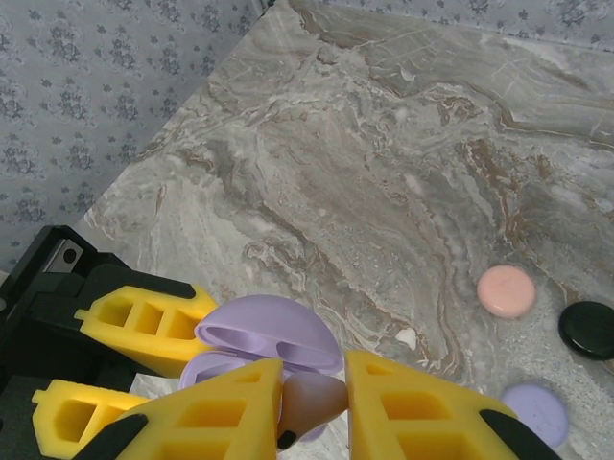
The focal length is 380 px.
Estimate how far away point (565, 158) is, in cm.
40.1
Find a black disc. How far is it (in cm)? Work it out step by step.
Position in the image: (587, 321)
Opposite edges: (586, 301), (586, 356)
Span in pixels = 356 - 301 = 55 px
Real span ~ 4.6 cm
Depth = focal length * real span / span in pixels = 380 * 4.6 / 55 = 31.8 cm
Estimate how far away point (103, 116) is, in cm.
62.8
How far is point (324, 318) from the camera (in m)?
0.406
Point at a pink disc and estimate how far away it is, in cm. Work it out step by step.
Position in the image: (506, 289)
Opposite edges: (487, 310), (524, 273)
Span in pixels = sqrt((524 - 487)**2 + (310 - 273)**2) = 52 px
Real span ~ 4.8 cm
Depth = focal length * real span / span in pixels = 380 * 4.8 / 52 = 35.1 cm
